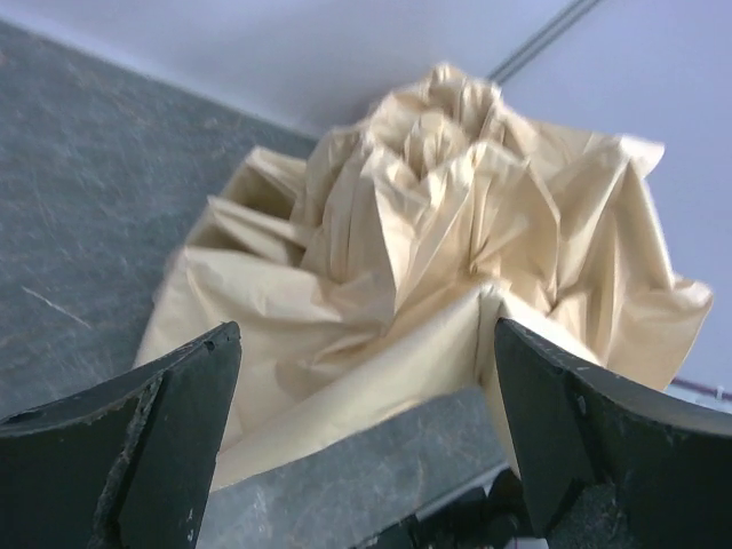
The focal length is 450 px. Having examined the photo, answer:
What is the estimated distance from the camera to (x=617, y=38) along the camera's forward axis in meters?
0.83

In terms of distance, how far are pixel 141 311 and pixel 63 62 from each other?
361 mm

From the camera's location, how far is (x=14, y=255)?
0.42 m

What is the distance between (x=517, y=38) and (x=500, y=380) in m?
0.96

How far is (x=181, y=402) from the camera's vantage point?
10.3cm

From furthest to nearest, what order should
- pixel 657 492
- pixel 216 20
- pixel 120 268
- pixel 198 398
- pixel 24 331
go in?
1. pixel 216 20
2. pixel 120 268
3. pixel 24 331
4. pixel 198 398
5. pixel 657 492

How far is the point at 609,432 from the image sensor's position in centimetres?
7.8

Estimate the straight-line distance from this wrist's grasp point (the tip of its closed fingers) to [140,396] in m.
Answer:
0.08

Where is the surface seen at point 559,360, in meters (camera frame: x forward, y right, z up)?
(0.107, 0.045, -0.020)

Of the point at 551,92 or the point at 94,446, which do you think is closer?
the point at 94,446

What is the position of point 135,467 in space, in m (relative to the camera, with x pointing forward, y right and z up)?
(0.083, -0.044, -0.036)

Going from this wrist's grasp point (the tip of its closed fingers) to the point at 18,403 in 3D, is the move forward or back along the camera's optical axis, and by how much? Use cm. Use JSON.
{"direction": "forward", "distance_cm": 22.2}

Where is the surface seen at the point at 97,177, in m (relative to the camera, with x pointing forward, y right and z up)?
(0.528, -0.327, 0.116)

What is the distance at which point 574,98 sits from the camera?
87.6 cm

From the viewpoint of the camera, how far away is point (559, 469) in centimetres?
9.9

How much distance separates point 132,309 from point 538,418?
47.5 cm

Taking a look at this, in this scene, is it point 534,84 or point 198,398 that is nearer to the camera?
point 198,398

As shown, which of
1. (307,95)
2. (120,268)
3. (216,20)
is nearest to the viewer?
(120,268)

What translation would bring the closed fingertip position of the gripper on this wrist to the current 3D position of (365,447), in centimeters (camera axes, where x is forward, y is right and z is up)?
(46.5, -0.8, -21.7)

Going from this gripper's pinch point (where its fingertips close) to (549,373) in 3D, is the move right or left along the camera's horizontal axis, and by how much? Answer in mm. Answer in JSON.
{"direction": "right", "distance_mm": 43}

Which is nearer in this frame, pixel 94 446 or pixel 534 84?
pixel 94 446

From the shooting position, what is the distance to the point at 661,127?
0.78 metres

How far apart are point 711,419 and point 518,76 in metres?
1.02

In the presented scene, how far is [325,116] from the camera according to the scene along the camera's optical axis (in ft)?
3.00

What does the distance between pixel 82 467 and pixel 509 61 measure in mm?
1066

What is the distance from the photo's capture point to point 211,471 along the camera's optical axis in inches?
4.81

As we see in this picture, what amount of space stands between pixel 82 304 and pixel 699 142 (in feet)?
3.03
